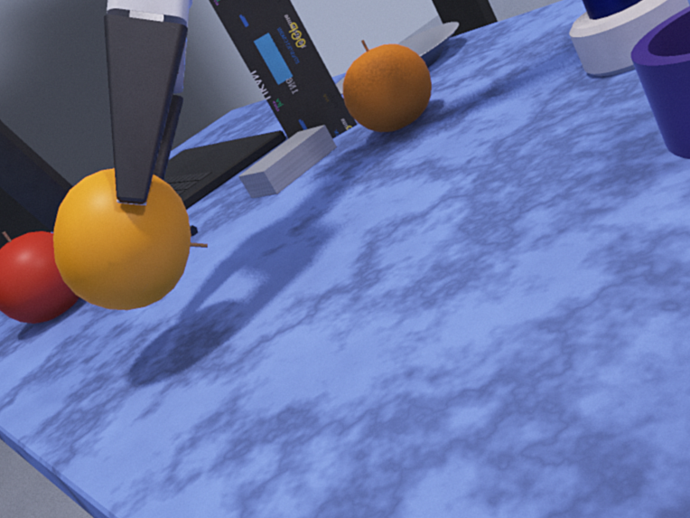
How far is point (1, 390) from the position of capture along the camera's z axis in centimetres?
60.1

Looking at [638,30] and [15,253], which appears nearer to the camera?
[638,30]

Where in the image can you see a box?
(280, 56)

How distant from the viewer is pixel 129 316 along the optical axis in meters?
0.600

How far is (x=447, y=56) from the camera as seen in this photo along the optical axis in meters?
0.845

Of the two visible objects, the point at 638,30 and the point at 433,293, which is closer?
the point at 433,293

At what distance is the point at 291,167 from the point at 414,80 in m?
0.139

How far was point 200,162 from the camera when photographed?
98.5cm

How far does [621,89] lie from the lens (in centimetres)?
48.8

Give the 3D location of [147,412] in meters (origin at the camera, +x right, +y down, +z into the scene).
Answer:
(-0.106, 0.082, 0.425)

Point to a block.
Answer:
(287, 162)

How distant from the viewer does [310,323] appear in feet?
1.375

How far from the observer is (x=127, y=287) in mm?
428

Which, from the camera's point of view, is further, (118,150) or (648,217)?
(118,150)

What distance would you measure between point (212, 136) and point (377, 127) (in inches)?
24.38

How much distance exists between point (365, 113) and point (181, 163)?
1.547 feet

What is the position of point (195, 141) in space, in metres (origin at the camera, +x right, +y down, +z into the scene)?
(-0.241, -0.190, 1.275)

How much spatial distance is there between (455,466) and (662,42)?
0.804 feet

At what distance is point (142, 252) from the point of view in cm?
42.3
